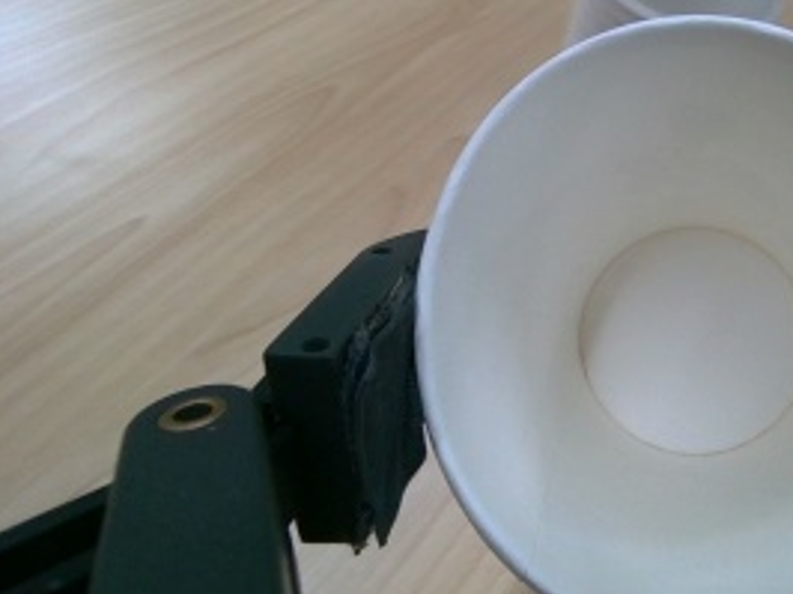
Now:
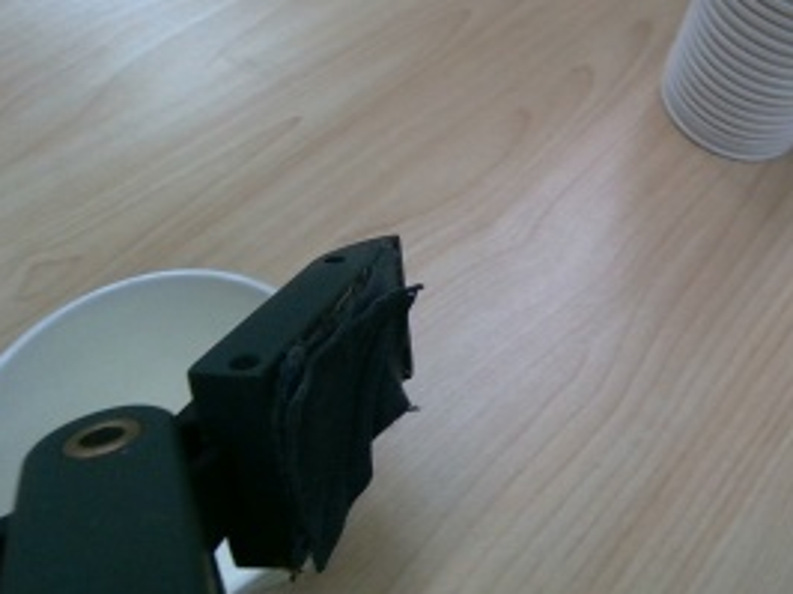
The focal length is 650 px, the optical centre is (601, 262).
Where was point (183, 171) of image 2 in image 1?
out of view
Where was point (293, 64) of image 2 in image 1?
[134, 159]
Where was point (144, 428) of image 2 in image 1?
on the gripper
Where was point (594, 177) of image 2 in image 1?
hidden
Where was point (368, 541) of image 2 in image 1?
out of view
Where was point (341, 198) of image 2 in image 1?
[194, 303]
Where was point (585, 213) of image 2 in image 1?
hidden
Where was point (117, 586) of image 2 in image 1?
on the gripper
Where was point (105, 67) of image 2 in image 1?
out of view
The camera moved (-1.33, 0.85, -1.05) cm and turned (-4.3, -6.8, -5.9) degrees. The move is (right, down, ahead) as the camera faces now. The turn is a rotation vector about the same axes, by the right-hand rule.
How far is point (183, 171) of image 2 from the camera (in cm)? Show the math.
Same point in image 1: out of view, so can't triangulate
Estimated depth ≈ 24.5 cm
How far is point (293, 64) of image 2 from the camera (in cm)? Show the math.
Same point in image 1: (134, 159)
Lens distortion: small
Corrected for the turn = (134, 159) rotated by (4.3, 6.8, 5.9) degrees = (250, 76)
Disparity in x = 250 - 293 = -43 px
Pixels from centre = 250 - 601 = -351 px
Depth = (focal length · move right - pixels from centre · move ahead) / disparity = (650 · (-1.33) - (-351) · (-1.05)) / (-43) = (-864.5 - 368.55) / (-43) = -1233.05 / (-43) = 28.7 cm
